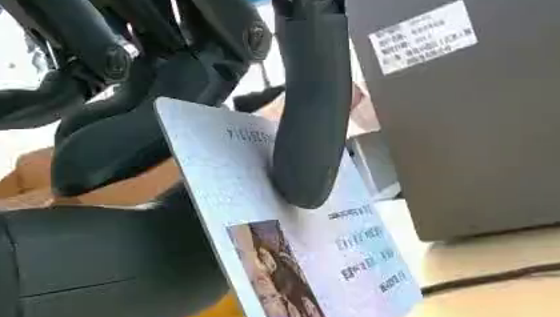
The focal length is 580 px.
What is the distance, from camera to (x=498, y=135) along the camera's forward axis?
0.367 m

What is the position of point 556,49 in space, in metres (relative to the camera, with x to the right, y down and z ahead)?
(0.167, -0.066, 0.336)

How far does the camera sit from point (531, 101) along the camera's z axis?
1.156ft

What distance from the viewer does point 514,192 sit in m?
0.377

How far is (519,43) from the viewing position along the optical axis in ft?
1.125

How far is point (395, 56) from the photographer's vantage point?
1.230 feet

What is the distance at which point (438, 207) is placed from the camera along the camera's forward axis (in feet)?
1.319

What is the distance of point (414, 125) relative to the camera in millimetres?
387

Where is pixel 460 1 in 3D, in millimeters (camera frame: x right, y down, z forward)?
(112, -97, 347)

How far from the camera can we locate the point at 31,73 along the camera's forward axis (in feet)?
2.248

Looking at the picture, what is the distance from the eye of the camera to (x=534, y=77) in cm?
34.7
